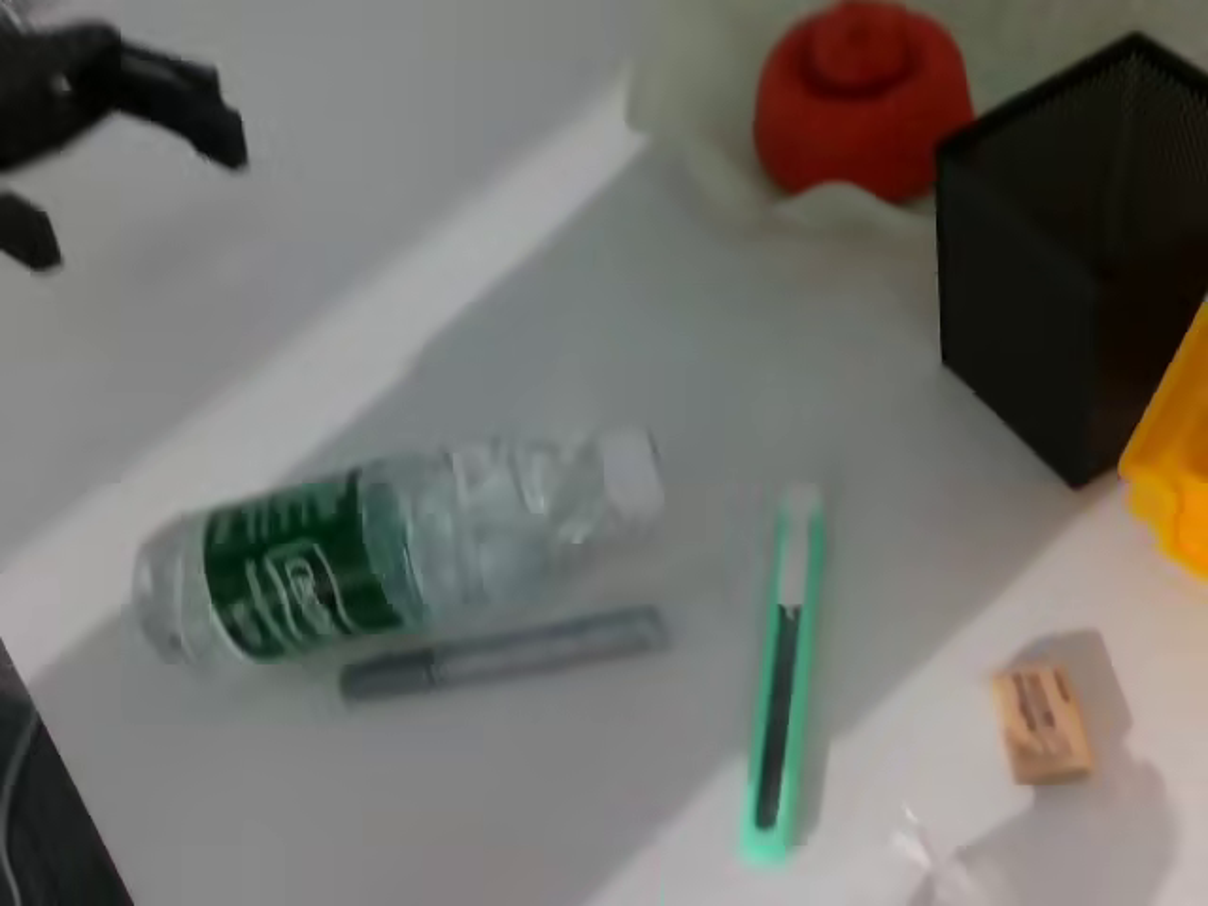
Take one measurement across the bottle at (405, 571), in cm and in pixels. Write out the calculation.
Actual size ≈ 5.8 cm
Edge pixels: (376, 463), (422, 631)
Size in pixels = √((422 − 376)² + (631 − 463)²) = 174 px
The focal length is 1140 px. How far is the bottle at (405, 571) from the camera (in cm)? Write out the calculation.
Depth = focal length × actual size / size in pixels = 1140 × 5.8 / 174 = 38.0 cm
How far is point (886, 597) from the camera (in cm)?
36.7
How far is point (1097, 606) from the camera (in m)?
0.35
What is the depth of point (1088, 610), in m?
0.35
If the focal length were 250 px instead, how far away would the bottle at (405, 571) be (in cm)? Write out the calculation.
Depth = focal length × actual size / size in pixels = 250 × 5.8 / 174 = 8.3 cm
